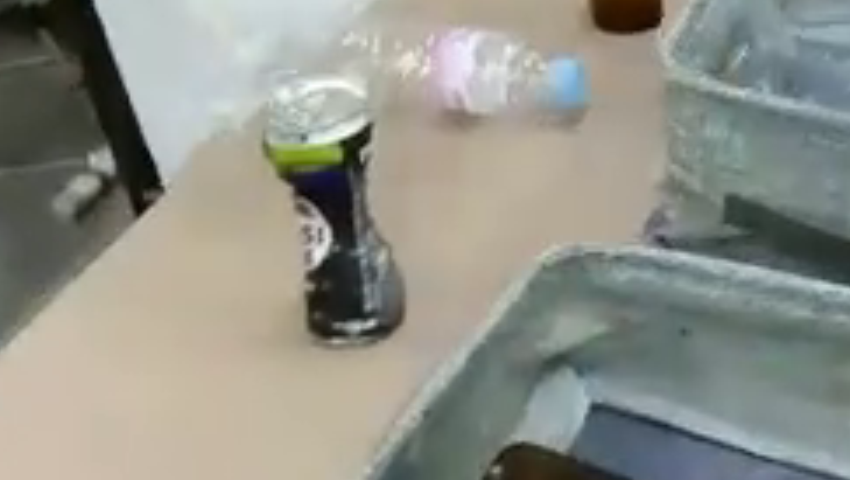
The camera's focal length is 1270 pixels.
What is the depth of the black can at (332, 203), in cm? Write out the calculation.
Actual size ≈ 13.8 cm
Endpoints: (307, 78), (360, 343)
Size in the image = √((360 − 307)² + (343 − 78)²) = 270 px
Distance from the camera = focal length × actual size / size in the image = 1270 × 13.8 / 270 = 64.9 cm
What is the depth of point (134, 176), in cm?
138.0
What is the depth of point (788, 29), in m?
0.792
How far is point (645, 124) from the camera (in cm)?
78.0
